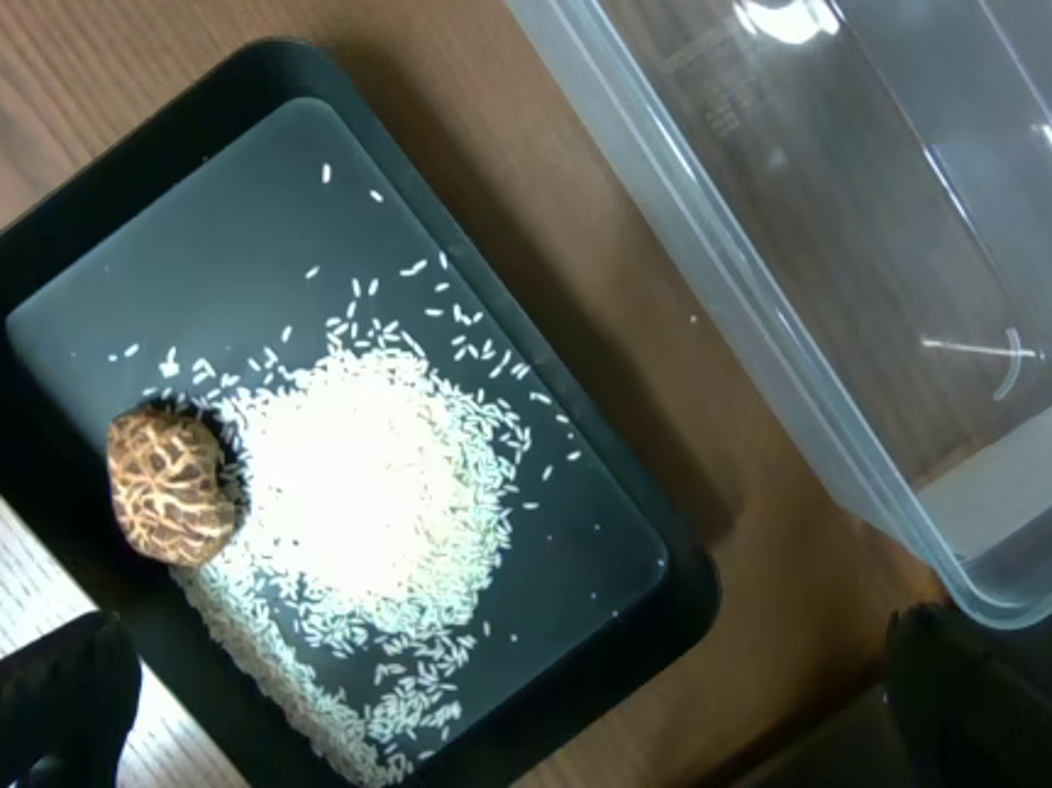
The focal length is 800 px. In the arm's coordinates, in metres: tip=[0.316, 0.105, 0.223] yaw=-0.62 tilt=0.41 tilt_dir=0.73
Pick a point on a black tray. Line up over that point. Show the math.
Black tray: at (72, 291)
Where the gripper would land: (457, 421)
Gap right in the picture ≈ -0.153 m
Gap up in the picture ≈ 0.052 m
Picture right, in the arm's axes = (cos(yaw), sin(yaw)) = (cos(-0.62), sin(-0.62)) = (0.814, -0.581)
Picture up, in the arm's axes = (-sin(yaw), cos(yaw)) = (0.581, 0.814)
Move = gap right × picture right + gap up × picture up = -0.153 × (0.814, -0.581) + 0.052 × (0.581, 0.814) = (-0.094, 0.131) m
Goal = tip + move = (0.316, 0.105) + (-0.094, 0.131) = (0.222, 0.236) m
Length of the move = √((-0.094)² + 0.131²) = 0.161 m
Already lined up (within 0.02 m)? 0.161 ≥ 0.02, so no
